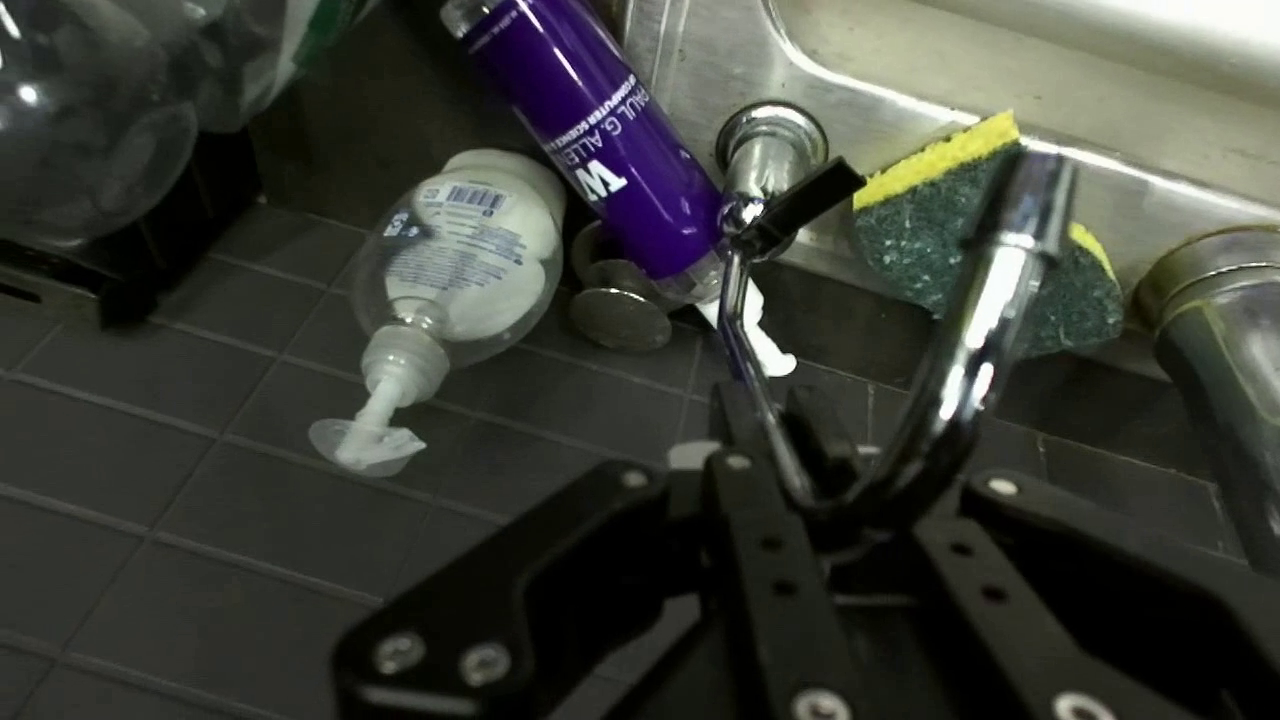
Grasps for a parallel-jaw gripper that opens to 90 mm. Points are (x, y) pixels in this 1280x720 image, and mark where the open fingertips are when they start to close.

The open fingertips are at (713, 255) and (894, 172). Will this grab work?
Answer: Yes

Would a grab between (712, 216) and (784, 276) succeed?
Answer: Yes

